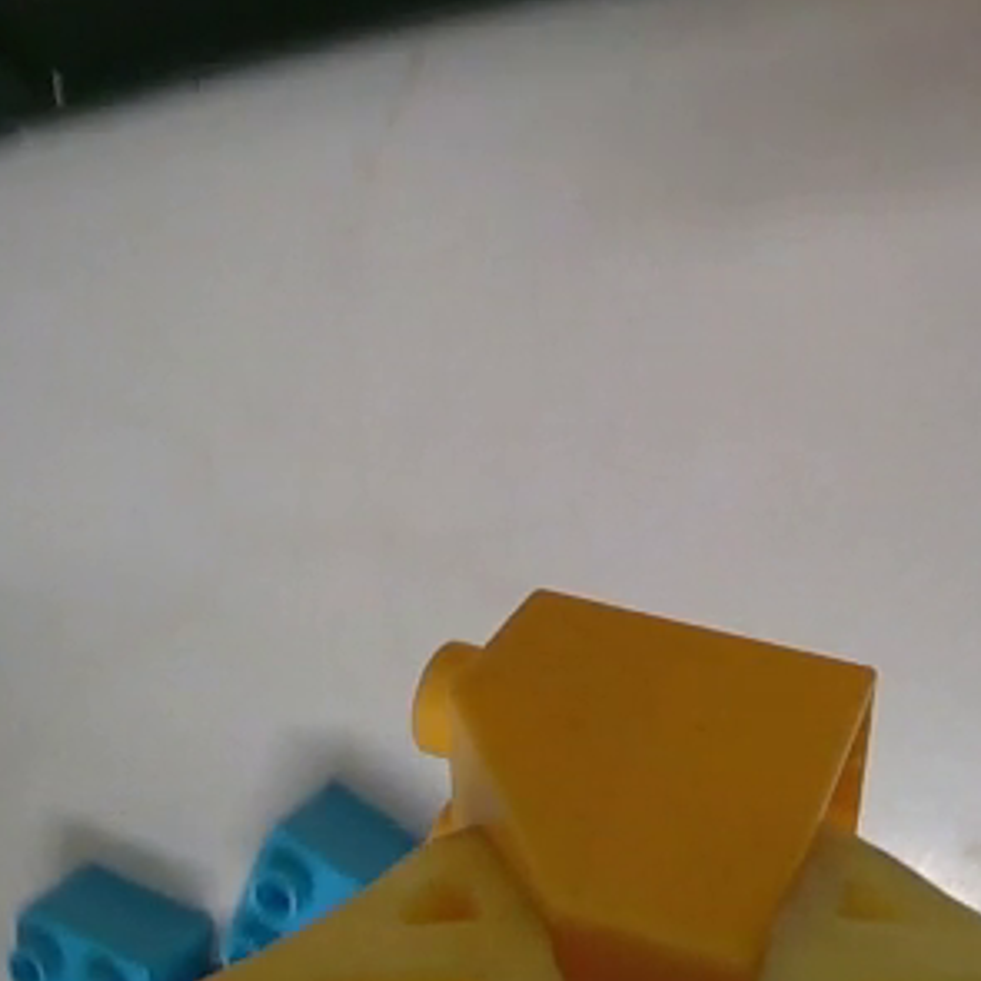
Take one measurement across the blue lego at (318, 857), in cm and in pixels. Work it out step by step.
Real size: about 3.1 cm
Opposite edges: (234, 921), (380, 811)
Size in pixels = sqrt((380 - 234)^2 + (921 - 811)^2) = 183 px
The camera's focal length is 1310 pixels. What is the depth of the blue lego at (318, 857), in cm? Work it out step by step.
Depth = focal length * real size / size in pixels = 1310 * 3.1 / 183 = 22.2 cm
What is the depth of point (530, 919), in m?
0.080
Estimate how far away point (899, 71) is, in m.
0.180
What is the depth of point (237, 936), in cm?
22.6
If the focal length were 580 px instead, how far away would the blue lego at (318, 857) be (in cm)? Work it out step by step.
Depth = focal length * real size / size in pixels = 580 * 3.1 / 183 = 9.8 cm
